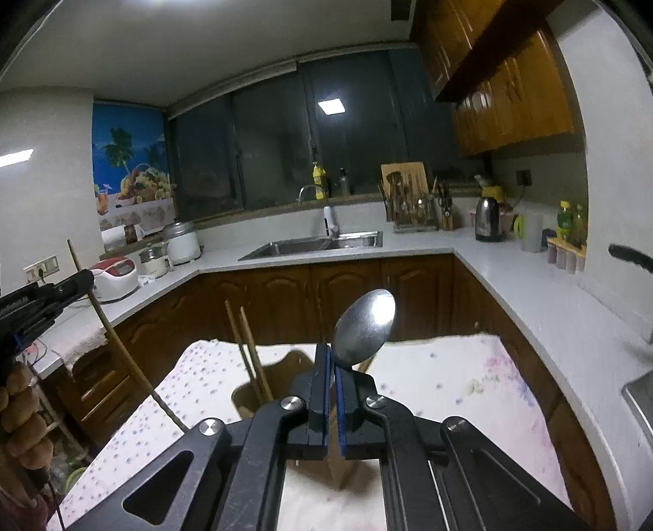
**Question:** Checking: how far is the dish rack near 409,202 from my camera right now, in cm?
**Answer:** It's roughly 144.6 cm from the lens.

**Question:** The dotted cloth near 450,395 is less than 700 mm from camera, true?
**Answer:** yes

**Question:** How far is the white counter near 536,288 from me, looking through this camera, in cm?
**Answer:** 56.3 cm from the camera.

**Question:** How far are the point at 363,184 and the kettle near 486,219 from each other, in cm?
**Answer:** It's about 92.3 cm.

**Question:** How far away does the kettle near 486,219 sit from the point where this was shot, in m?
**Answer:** 1.078 m or so.

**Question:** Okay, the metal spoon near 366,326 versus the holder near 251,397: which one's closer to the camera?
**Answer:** The metal spoon is nearer.

